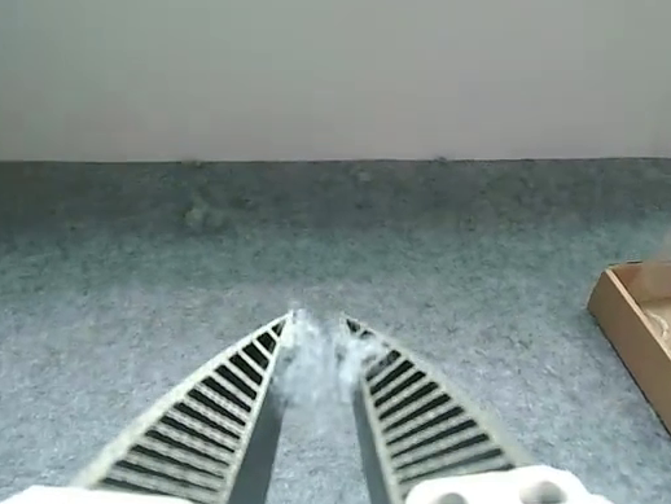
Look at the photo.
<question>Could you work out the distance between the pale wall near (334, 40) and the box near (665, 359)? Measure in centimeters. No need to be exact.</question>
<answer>34 centimeters</answer>
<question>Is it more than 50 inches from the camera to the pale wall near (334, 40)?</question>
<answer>no</answer>
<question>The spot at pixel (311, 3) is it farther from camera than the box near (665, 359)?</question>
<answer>yes</answer>
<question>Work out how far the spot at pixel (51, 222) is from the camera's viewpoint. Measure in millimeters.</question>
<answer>482 millimeters</answer>
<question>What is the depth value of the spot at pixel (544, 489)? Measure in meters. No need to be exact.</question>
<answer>0.08 meters</answer>
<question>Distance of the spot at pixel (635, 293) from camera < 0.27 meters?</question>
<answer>no</answer>
